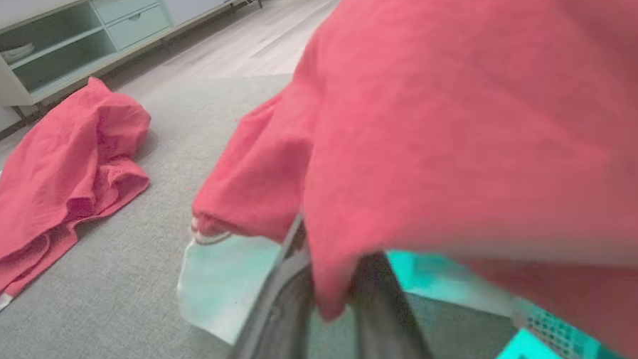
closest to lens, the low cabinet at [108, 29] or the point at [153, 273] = the point at [153, 273]
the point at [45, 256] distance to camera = 246mm
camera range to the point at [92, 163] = 281mm
